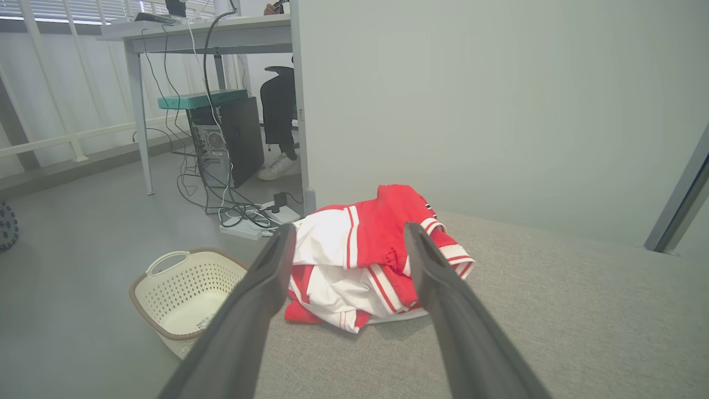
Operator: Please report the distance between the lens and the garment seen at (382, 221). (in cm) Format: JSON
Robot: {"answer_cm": 32.0}
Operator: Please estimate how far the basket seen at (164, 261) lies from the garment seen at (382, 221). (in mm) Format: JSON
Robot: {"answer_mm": 748}
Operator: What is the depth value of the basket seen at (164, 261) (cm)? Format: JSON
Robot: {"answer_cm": 77.2}
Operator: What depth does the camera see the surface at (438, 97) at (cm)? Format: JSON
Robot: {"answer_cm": 69.4}
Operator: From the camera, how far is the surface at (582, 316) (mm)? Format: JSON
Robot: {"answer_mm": 289}
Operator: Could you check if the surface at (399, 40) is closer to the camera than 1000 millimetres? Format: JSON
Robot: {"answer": true}
